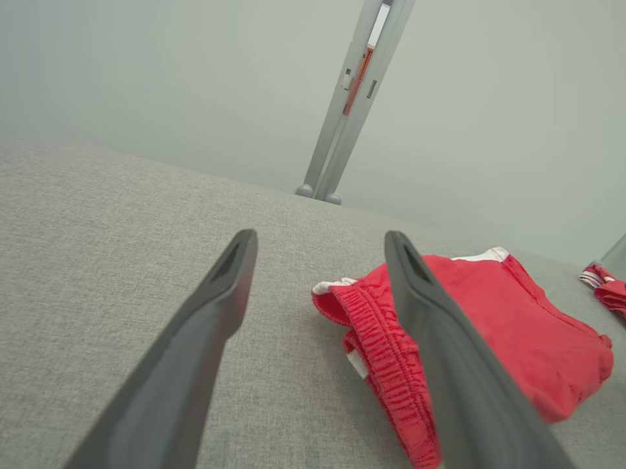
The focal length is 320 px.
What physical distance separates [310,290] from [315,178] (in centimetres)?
50.5

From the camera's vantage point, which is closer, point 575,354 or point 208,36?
point 575,354

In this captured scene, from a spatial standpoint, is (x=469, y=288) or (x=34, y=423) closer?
(x=34, y=423)

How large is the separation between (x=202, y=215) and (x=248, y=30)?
1.401 ft

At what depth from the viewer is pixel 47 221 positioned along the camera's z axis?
0.786ft

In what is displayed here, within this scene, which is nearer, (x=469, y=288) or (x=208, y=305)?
(x=208, y=305)

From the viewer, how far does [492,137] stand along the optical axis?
27.80 inches

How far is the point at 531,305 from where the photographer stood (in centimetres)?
32.9

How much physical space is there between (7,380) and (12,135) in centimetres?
31.4

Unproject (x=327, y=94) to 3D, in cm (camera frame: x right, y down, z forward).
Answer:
(2.9, -28.4, 62.9)

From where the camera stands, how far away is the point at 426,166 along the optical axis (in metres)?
0.734

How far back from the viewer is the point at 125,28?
1.725 ft

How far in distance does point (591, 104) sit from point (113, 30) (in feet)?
3.239

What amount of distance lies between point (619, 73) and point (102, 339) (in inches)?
39.18

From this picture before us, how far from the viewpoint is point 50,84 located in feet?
1.846

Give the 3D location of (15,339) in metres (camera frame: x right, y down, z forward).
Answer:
(-0.162, 0.057, 0.167)

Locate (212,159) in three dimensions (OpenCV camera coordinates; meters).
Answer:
(-0.218, -0.164, 0.685)

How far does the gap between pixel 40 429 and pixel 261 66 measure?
0.605m

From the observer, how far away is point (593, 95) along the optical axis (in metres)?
0.669

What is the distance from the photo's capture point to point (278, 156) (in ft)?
2.289

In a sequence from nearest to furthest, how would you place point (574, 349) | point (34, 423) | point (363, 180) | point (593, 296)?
point (34, 423)
point (574, 349)
point (593, 296)
point (363, 180)

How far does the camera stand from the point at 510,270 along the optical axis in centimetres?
37.4

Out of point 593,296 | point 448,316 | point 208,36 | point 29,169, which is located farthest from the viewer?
point 208,36
